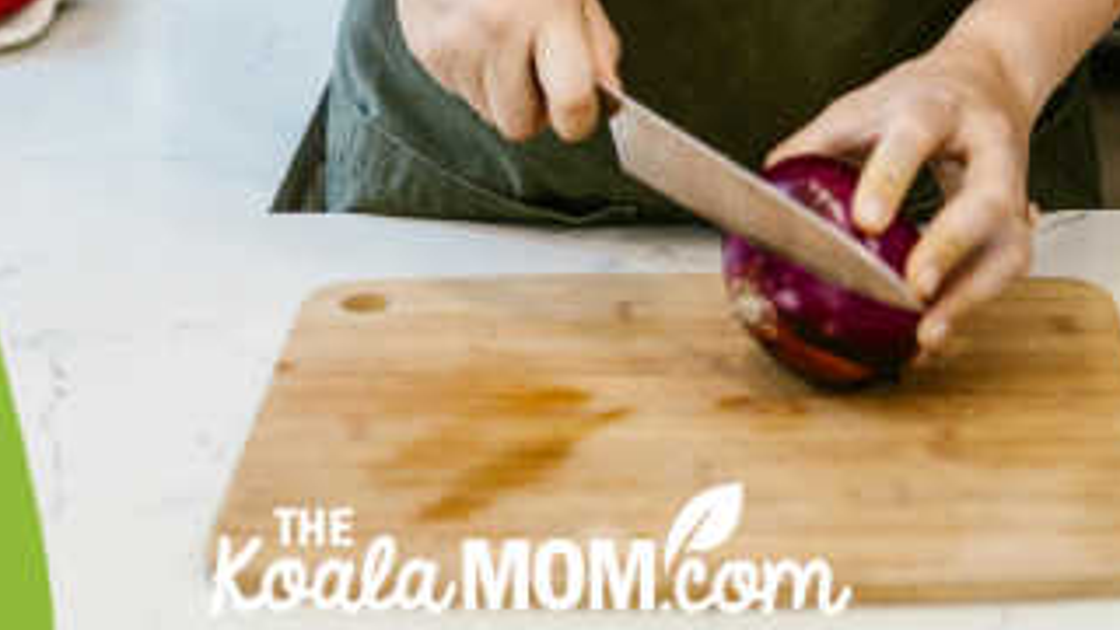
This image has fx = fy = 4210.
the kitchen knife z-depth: 6 ft
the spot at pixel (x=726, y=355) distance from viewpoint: 6 ft
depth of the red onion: 6 ft
